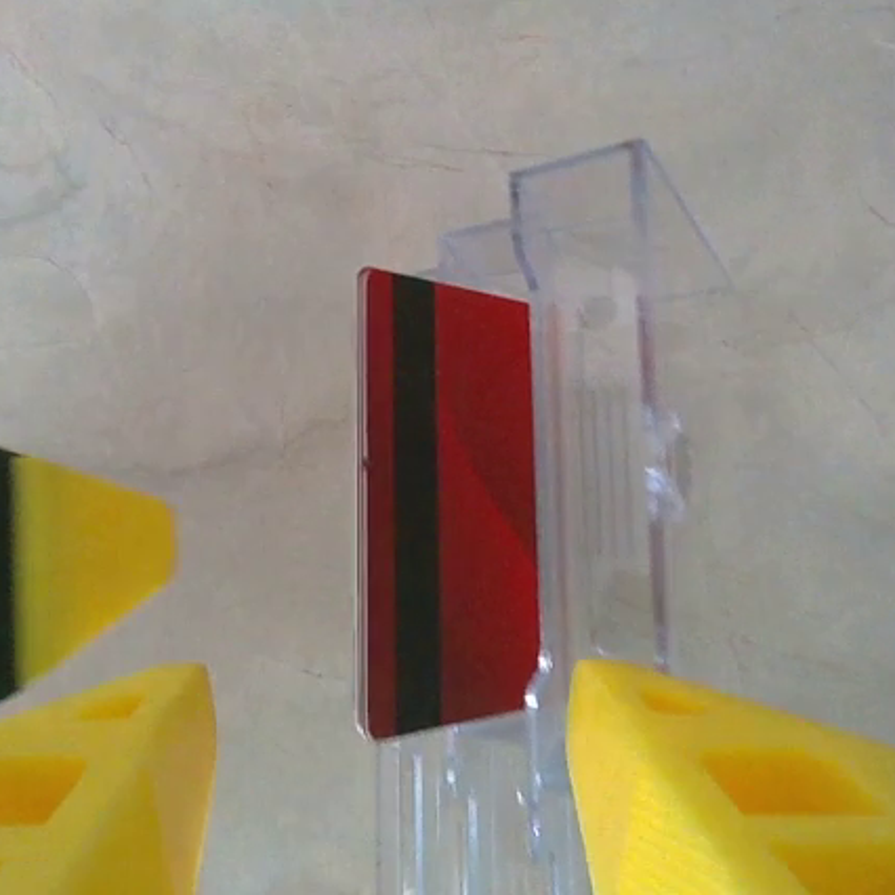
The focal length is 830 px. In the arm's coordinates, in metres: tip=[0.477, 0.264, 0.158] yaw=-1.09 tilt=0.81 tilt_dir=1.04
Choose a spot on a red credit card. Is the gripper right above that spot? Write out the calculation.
Red credit card: at (448, 589)
Going straight down, the gripper lands at: (645, 622)
Offset right in the image ≈ -0.023 m
Offset up in the image ≈ 0.011 m
Image right, in the arm's axes = (cos(yaw), sin(yaw)) = (cos(-1.09), sin(-1.09)) = (0.462, -0.887)
Image up, in the arm's axes = (-sin(yaw), cos(yaw)) = (0.887, 0.462)
Move = offset right × image right + offset up × image up = -0.023 × (0.462, -0.887) + 0.011 × (0.887, 0.462) = (-0.001, 0.025) m
Target = tip + move = (0.477, 0.264) + (-0.001, 0.025) = (0.476, 0.289) m
Distance to move = √((-0.001)² + 0.025²) = 0.025 m
Lined up (within 0.02 m)? 0.025 ≥ 0.02, so no
